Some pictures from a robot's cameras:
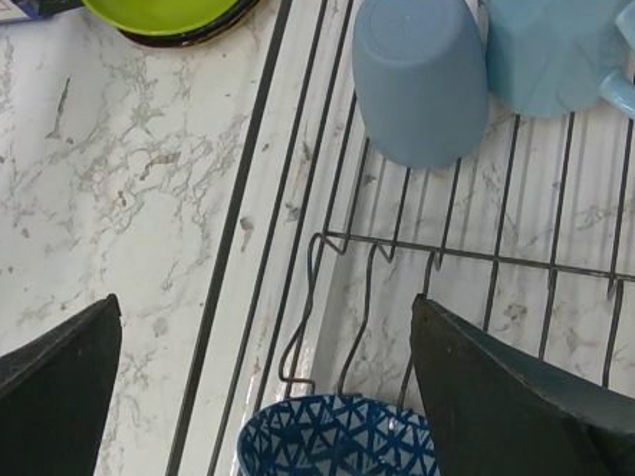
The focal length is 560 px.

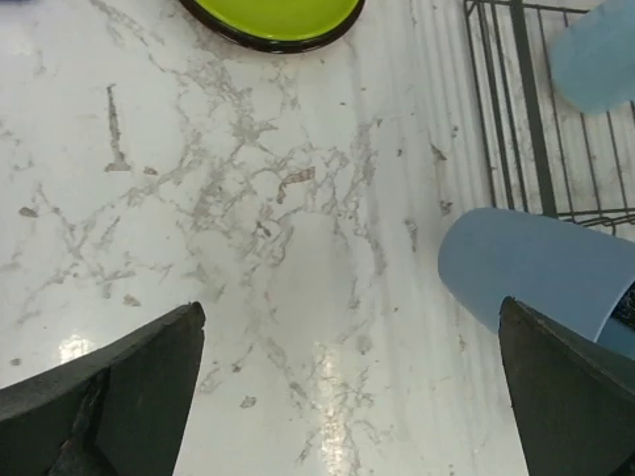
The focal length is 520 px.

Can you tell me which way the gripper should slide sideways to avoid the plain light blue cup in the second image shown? Left.
